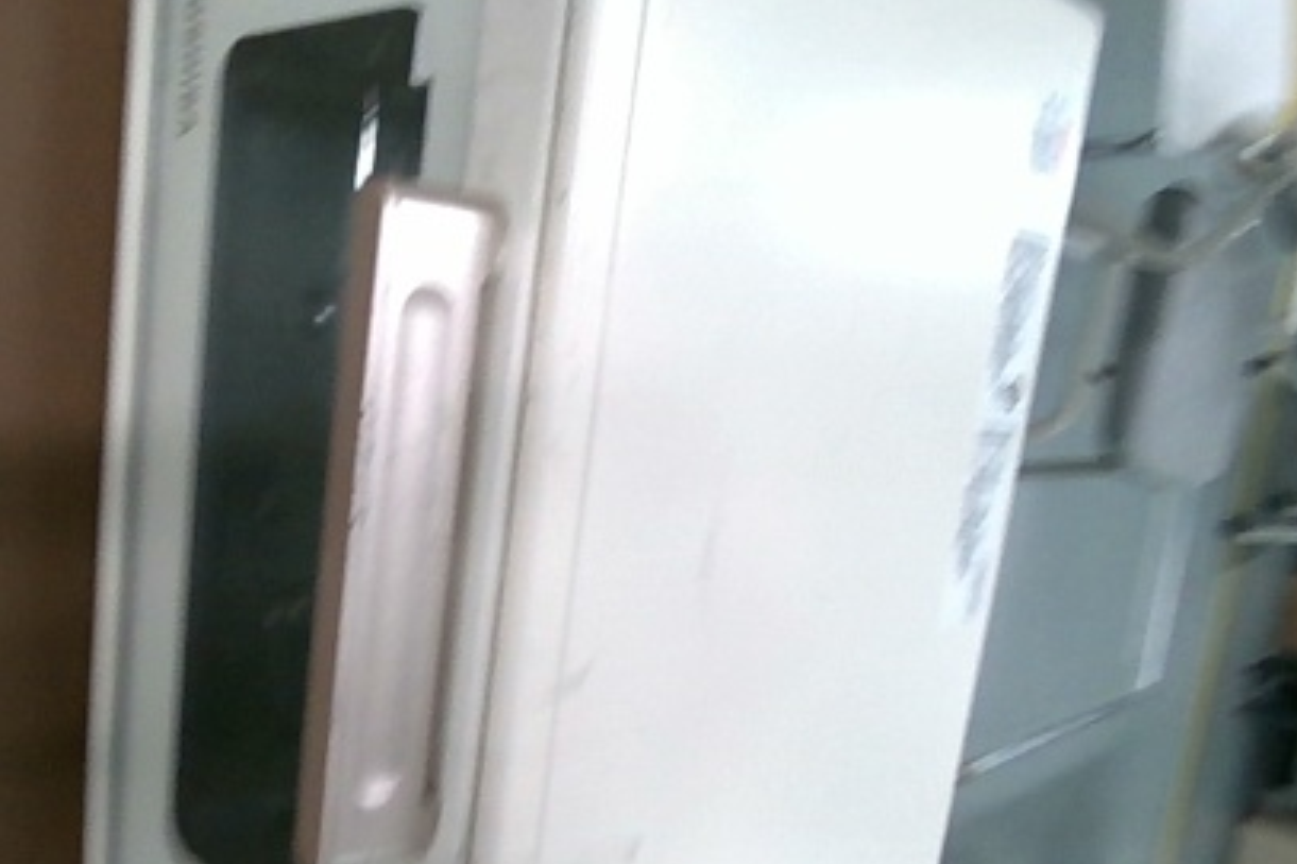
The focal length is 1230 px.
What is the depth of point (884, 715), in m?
0.340
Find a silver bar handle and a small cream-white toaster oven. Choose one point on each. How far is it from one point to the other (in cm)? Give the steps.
Silver bar handle: at (390, 530), depth ≈ 23.1 cm
Small cream-white toaster oven: at (772, 492), depth ≈ 28.1 cm
Offset in the image plane ≈ 8.5 cm
Depth offset = 28.1 - 23.1 = 5.0 cm
Distance = √(offset in the image plane² + depth offset²) = √(8.5² + 5.0²) = 9.9 cm
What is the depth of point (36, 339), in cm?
37.1
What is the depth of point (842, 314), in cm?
28.5
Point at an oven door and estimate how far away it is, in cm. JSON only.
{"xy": [250, 432], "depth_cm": 31.4}
